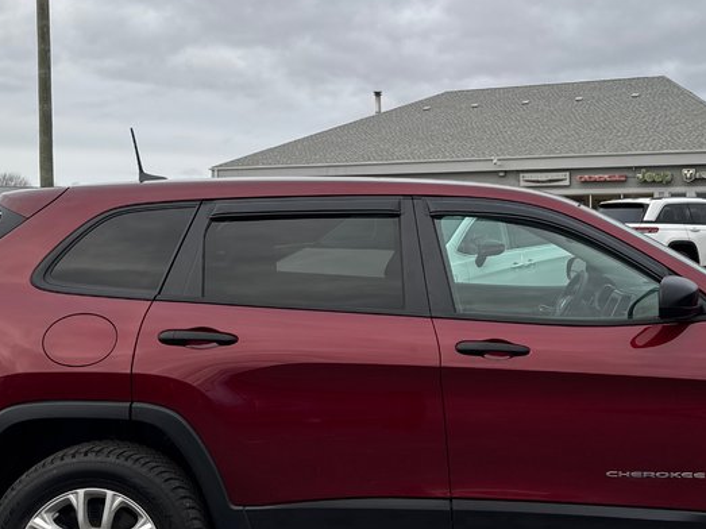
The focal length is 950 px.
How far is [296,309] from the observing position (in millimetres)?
3523

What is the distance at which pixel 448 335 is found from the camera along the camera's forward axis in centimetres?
340

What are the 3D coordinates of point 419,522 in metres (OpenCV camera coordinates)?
(0.24, 0.92, 3.44)

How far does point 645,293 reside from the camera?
11.3 ft

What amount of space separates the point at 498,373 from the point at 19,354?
1.69 meters

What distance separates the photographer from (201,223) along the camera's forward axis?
12.3 feet

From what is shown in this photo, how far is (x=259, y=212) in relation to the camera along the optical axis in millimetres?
3716

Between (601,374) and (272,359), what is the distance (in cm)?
117

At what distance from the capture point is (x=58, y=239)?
3.77m

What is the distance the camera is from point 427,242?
359 cm

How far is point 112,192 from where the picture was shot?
385cm

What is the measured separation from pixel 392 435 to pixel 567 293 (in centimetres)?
83

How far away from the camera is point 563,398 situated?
3321 mm

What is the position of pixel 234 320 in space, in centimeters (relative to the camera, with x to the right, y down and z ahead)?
(-42, 20, 352)

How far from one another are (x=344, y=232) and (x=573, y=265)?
0.88 meters

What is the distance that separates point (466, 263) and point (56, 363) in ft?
4.93

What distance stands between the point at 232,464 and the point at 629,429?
4.63ft

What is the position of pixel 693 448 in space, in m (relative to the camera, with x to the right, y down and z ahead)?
(1.21, 0.66, 3.29)
